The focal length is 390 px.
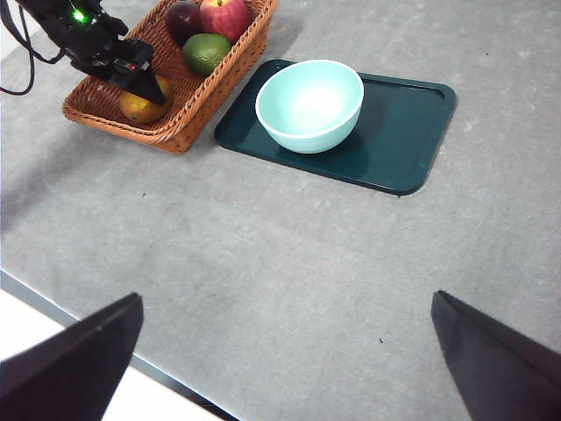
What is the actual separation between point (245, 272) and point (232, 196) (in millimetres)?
100

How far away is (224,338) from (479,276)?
236 millimetres

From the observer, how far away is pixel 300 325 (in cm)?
36.1

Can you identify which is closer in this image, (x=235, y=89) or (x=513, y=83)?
(x=513, y=83)

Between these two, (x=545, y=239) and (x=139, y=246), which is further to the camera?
(x=139, y=246)

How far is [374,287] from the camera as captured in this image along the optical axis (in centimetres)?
36.6

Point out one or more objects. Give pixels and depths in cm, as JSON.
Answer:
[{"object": "dark purple fruit", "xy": [181, 17], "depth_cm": 55.7}, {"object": "desk", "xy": [289, 264], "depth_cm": 39.6}, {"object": "red apple", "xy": [225, 14], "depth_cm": 53.2}, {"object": "dark tray", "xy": [412, 132], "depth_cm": 44.9}]

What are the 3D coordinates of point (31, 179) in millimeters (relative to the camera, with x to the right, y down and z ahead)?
(-347, -41, 537)

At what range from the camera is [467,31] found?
524mm

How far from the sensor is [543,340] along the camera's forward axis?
31.5 cm

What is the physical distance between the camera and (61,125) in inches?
23.11

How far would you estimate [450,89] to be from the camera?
46.6 cm

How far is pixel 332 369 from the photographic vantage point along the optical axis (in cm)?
33.5

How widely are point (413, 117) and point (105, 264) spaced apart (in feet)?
1.27

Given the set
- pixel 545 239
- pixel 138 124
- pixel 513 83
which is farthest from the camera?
pixel 138 124

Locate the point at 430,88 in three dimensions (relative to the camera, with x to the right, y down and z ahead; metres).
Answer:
(0.171, -0.145, 0.474)

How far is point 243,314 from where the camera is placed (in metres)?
0.38

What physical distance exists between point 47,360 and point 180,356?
1.007 feet
